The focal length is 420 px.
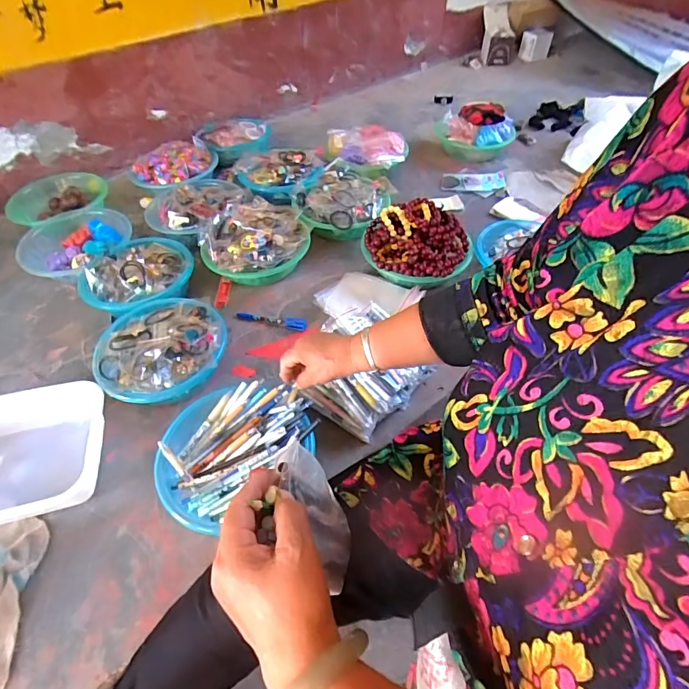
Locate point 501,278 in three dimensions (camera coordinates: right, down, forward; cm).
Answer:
(15.9, -6.7, 43.0)

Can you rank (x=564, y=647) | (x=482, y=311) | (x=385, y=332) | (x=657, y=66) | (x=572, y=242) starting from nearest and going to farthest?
(x=564, y=647) < (x=572, y=242) < (x=482, y=311) < (x=385, y=332) < (x=657, y=66)

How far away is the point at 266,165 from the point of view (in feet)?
3.790

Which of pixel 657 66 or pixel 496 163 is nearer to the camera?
pixel 496 163

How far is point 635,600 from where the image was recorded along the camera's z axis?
17.5 cm

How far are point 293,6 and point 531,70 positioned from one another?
1.161 m

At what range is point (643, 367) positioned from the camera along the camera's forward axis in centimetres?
18.9

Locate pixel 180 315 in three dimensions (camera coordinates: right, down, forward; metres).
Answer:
(-0.305, -0.053, 0.784)

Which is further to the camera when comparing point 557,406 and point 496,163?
point 496,163

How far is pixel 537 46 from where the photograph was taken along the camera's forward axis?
1922mm

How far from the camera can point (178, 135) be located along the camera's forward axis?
142.6 centimetres

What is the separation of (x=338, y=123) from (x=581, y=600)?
6.085ft

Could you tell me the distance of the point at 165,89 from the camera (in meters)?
1.299

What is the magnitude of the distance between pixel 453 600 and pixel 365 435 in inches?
14.55

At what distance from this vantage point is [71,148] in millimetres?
1260

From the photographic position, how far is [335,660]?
0.245 meters

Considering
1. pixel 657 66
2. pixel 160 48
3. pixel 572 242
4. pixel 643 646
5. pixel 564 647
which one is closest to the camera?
pixel 643 646

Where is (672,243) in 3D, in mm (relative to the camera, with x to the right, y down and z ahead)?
(145, -45, 187)

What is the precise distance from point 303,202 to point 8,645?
0.946m

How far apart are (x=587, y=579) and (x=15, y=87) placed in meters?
1.554

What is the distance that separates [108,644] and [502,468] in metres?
0.572

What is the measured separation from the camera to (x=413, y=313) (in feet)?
1.616

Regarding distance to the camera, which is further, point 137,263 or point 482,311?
point 137,263
